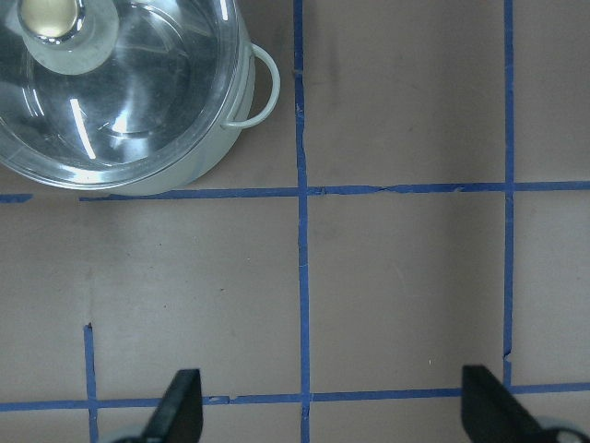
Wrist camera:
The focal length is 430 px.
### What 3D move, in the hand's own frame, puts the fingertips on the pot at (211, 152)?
left by 92 mm; up by 97 mm; forward by 239 mm

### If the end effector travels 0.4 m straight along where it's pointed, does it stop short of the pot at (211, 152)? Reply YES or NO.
NO

